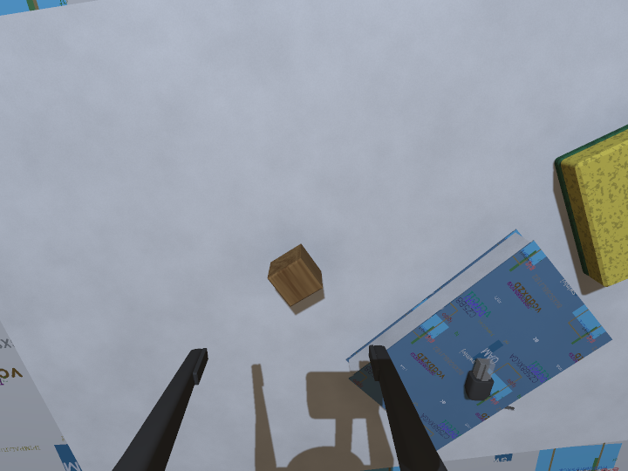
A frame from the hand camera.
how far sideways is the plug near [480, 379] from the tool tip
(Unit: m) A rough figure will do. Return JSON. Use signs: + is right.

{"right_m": 0.14}

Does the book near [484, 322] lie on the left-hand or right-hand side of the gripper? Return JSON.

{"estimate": "right"}

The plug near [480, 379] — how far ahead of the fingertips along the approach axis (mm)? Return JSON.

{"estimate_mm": 72}

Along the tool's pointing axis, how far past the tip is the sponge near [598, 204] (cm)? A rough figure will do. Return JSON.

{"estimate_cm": 8}

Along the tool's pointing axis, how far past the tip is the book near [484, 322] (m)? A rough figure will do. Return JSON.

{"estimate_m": 0.08}

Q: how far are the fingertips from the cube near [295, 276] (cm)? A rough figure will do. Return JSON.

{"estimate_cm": 8}

